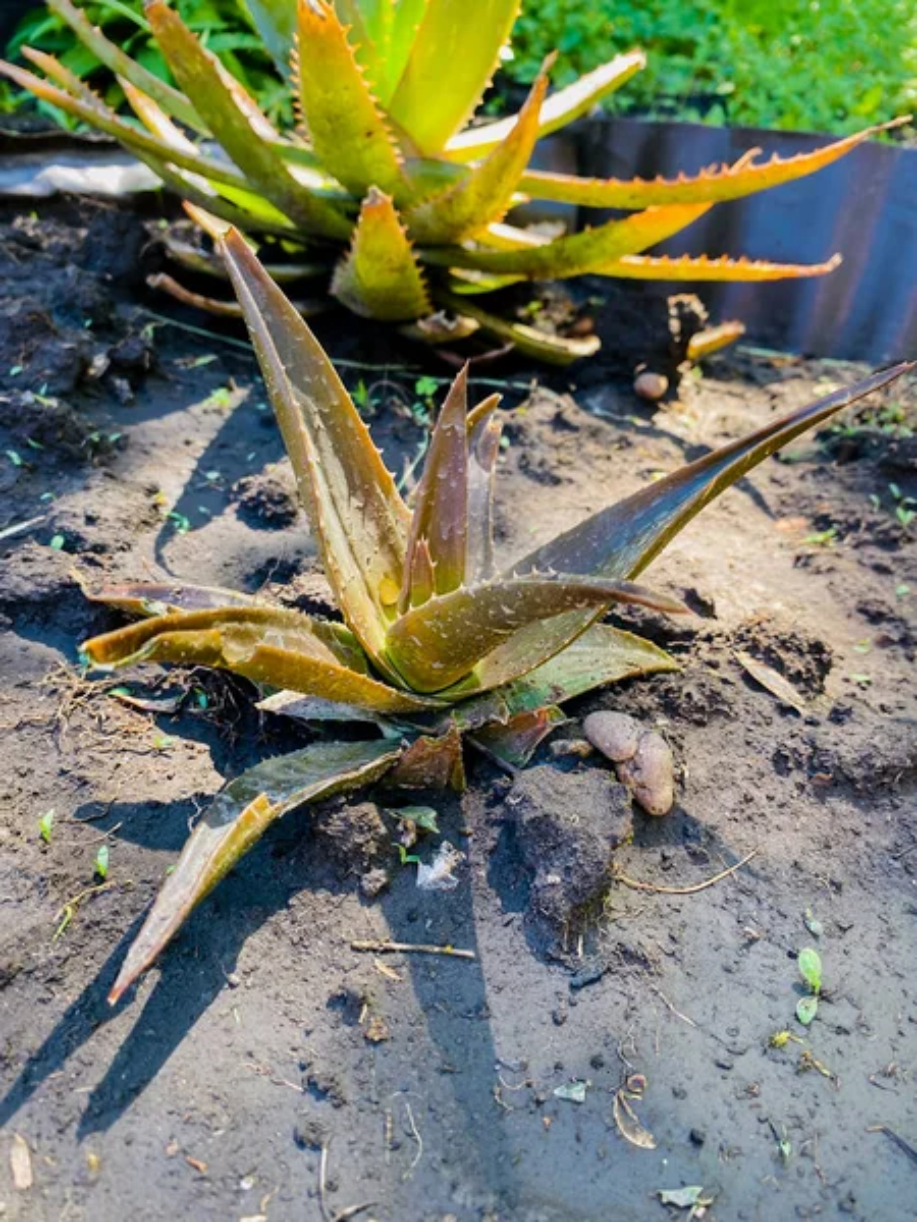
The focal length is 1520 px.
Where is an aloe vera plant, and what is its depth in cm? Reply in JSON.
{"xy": [408, 603], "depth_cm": 54.1}
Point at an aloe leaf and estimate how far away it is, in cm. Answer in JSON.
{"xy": [329, 455], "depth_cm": 57.6}
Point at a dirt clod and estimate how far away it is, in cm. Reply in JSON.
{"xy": [567, 840], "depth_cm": 50.7}
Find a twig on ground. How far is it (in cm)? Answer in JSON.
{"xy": [685, 889], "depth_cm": 53.0}
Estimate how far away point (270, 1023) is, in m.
0.482
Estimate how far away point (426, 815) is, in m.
0.529
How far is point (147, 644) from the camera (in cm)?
44.5
